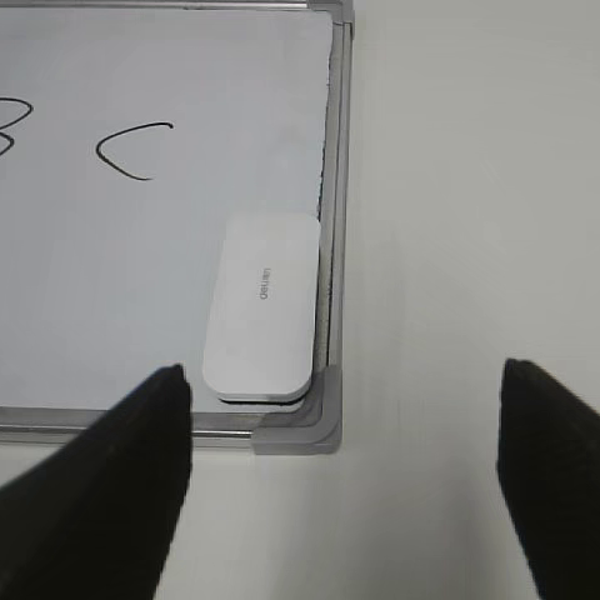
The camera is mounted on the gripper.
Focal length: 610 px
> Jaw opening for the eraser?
0.062 m
